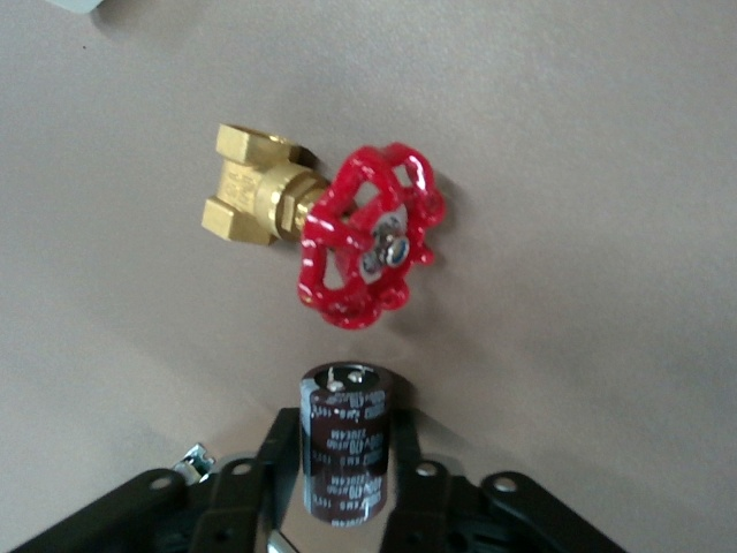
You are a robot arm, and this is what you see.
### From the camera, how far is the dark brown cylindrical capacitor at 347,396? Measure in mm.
It's about 134 millimetres away.

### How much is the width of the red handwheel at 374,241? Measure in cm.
Looks like 4.8 centimetres.

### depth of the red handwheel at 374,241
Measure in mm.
About 113 millimetres.

